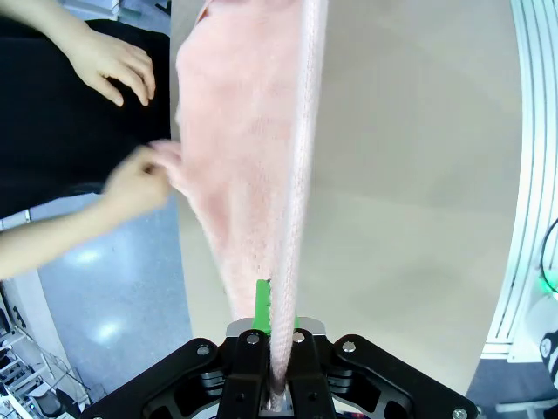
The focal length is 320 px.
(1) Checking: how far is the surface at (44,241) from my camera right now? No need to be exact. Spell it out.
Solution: forty centimetres
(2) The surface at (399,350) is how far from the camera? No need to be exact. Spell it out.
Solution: fifty-one centimetres
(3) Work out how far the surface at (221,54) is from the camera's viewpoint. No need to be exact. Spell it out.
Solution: forty-five centimetres
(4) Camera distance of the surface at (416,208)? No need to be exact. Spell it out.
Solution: forty-five centimetres
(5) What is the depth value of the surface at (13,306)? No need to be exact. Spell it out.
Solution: three hundred nine centimetres
